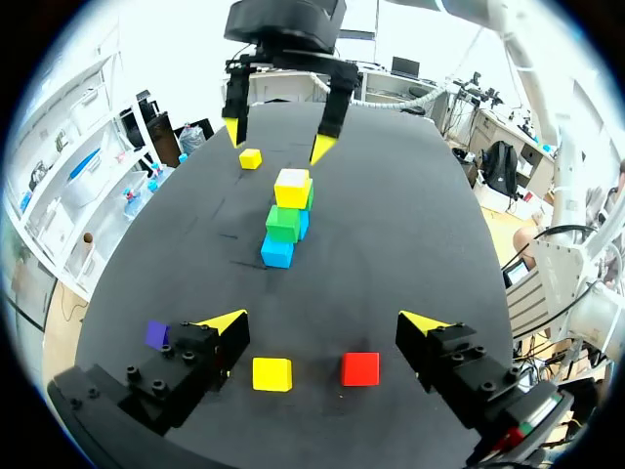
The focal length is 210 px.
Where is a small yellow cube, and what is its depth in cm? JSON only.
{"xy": [291, 188], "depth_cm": 19.4}
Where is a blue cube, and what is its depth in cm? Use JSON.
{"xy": [276, 253], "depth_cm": 21.8}
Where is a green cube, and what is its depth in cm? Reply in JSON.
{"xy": [283, 220], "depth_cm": 20.7}
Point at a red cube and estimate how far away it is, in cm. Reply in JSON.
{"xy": [361, 366], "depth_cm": 14.7}
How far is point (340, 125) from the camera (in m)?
0.171
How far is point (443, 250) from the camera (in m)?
0.254
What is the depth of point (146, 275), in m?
0.223
